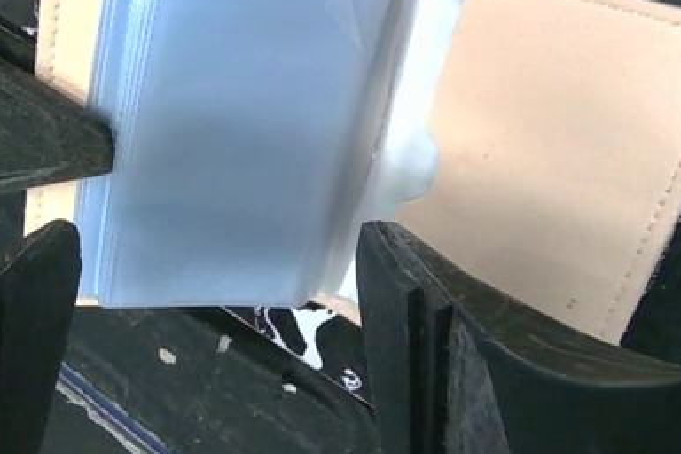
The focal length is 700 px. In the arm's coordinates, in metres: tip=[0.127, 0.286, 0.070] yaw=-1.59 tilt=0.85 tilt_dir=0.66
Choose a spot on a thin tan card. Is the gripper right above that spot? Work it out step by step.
Thin tan card: pixel (586, 98)
Where the gripper would land: (269, 206)
Gap right in the image ~ 0.063 m
Gap up in the image ~ 0.031 m
Image right, in the arm's axes = (cos(yaw), sin(yaw)) = (cos(-1.59), sin(-1.59)) = (-0.019, -1.000)
Image up, in the arm's axes = (-sin(yaw), cos(yaw)) = (1.000, -0.019)
Move = gap right * image right + gap up * image up = 0.063 * (-0.019, -1.000) + 0.031 * (1.000, -0.019) = (0.030, -0.064) m
Goal = tip + move = (0.127, 0.286) + (0.030, -0.064) = (0.157, 0.222) m
Length of the move = sqrt(0.030**2 + (-0.064)**2) = 0.071 m
Lined up (within 0.02 m)? 0.071 >= 0.02, so no
